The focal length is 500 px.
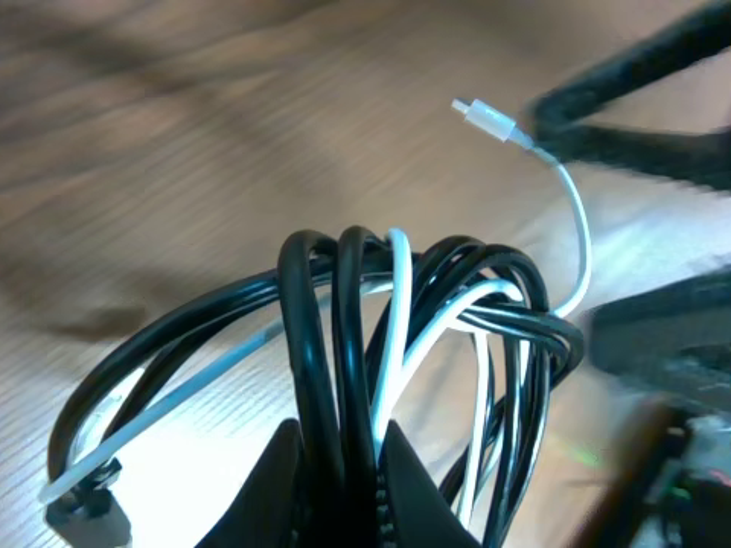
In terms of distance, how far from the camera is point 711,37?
134 mm

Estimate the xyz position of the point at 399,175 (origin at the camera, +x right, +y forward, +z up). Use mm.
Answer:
(20, 290, 57)

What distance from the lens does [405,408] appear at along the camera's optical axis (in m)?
0.288

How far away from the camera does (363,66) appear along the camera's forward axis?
0.915 feet

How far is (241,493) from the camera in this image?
0.066 m

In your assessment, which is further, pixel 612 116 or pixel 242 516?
pixel 612 116

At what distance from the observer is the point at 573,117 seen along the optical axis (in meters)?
0.145

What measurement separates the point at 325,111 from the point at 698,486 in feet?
1.240

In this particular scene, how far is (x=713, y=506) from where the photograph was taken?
0.357 m

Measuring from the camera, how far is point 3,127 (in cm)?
18.9

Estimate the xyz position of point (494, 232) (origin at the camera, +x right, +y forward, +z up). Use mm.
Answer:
(84, 328, 27)

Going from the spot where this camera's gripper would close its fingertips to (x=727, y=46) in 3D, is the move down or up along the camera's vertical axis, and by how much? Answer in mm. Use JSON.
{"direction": "up", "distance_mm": 95}

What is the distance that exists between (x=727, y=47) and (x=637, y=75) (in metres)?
0.024

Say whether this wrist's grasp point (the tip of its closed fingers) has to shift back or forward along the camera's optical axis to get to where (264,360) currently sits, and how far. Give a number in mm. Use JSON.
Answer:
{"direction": "forward", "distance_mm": 149}

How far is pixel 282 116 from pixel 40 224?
0.123 m

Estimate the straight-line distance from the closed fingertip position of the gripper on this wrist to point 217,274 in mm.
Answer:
156

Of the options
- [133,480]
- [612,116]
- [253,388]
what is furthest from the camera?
[612,116]

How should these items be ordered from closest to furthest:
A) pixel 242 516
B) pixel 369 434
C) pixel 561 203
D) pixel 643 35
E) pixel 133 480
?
pixel 242 516
pixel 369 434
pixel 133 480
pixel 561 203
pixel 643 35

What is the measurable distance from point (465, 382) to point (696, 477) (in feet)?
0.713

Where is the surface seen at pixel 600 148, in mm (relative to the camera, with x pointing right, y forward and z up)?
(72, 154, 39)

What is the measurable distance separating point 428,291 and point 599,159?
0.087m

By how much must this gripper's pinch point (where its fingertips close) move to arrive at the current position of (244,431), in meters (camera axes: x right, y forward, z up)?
(-0.054, 0.143, -0.043)

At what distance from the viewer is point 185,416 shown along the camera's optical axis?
22.4 cm

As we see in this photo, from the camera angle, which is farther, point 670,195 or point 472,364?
point 670,195

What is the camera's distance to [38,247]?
0.195 metres

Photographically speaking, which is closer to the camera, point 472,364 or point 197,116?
point 197,116

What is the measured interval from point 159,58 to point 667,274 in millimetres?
425
